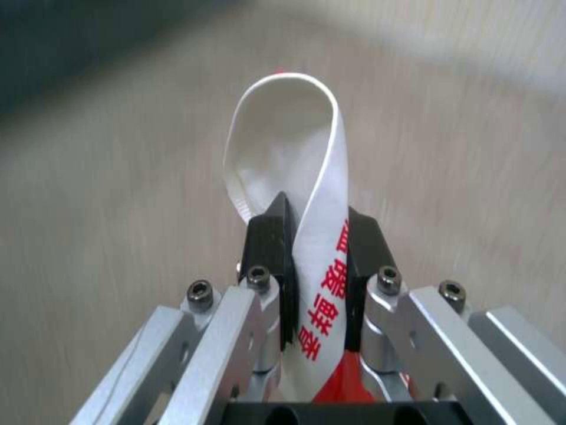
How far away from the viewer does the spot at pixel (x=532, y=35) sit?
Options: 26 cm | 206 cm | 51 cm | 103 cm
26 cm
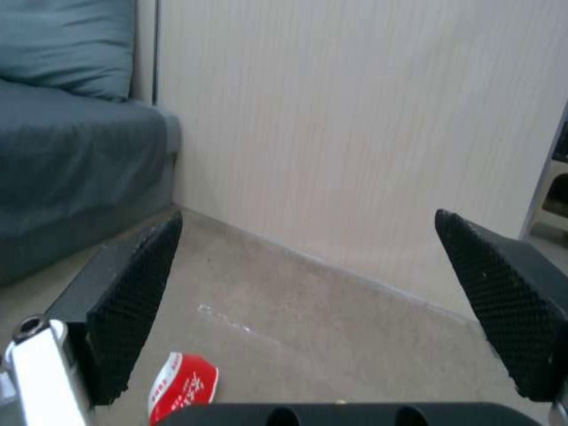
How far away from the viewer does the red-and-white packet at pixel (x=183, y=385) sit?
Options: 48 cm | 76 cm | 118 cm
48 cm
